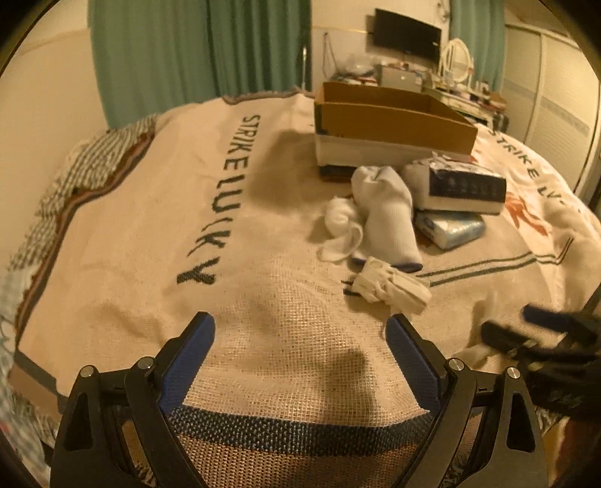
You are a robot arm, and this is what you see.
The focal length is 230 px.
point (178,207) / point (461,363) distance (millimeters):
302
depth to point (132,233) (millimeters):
206
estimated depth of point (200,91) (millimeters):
1368
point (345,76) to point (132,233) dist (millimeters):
2033
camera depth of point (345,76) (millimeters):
1504
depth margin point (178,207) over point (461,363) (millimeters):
194
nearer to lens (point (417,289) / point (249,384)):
point (249,384)
